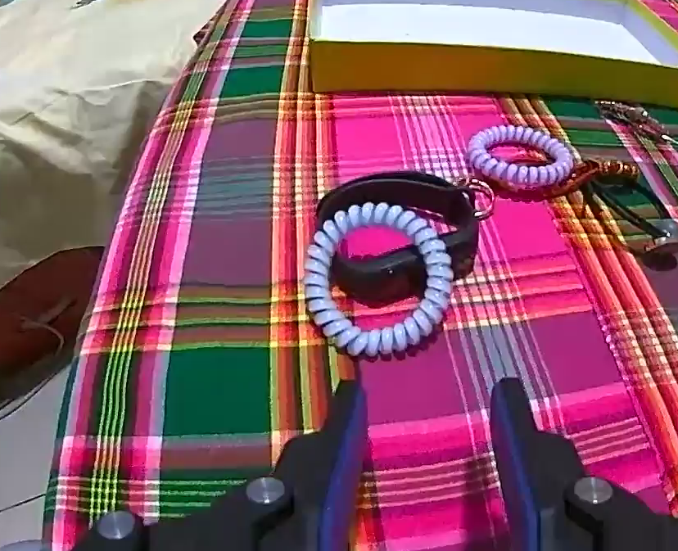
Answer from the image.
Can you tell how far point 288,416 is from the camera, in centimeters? 15.8 cm from the camera.
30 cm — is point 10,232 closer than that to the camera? No.
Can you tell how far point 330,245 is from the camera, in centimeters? The camera is 18.2 cm from point 330,245.
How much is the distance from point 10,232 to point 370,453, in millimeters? About 543 mm apart.
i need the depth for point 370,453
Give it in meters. Point 370,453 sits about 0.150 m away.
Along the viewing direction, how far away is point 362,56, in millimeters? Roughly 265 mm from the viewpoint.
